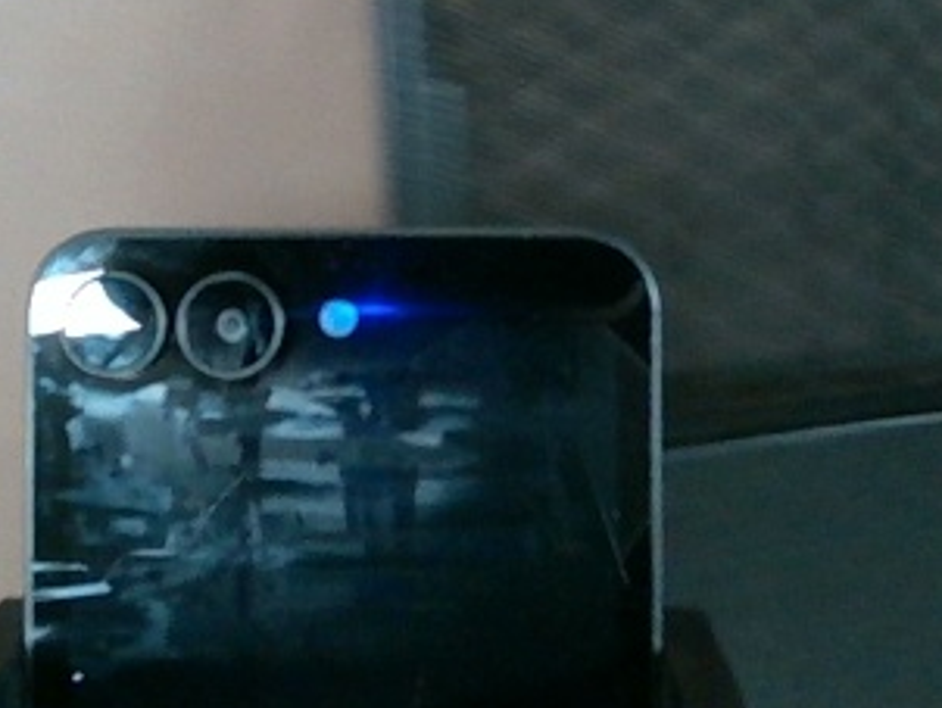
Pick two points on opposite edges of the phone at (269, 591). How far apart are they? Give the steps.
Physical span ~ 7.3 cm
Opposite edges: (29, 591), (656, 591)
Apparent span = 656 - 29 = 627 px
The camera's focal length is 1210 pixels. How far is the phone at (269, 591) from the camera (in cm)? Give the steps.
Distance from the camera = focal length * physical span / apparent span = 1210 * 7.3 / 627 = 14.1 cm
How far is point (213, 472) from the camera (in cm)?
14.1
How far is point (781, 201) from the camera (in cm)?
43.5
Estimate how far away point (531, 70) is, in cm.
41.0
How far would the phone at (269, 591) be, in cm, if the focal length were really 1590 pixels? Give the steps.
Distance from the camera = focal length * physical span / apparent span = 1590 * 7.3 / 627 = 18.5 cm
